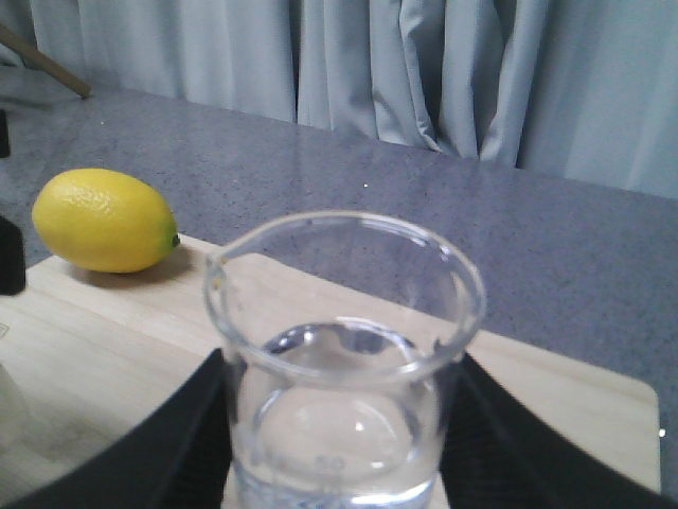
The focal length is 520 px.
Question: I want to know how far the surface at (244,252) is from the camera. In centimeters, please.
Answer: 21.5 cm

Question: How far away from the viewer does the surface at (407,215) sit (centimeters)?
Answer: 47.0 cm

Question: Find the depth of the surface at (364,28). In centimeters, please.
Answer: 60.4 cm

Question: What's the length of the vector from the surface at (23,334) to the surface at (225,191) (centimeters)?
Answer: 24.3 cm

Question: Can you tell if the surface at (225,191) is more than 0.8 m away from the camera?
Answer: no

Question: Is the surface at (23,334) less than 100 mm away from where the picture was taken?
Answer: no

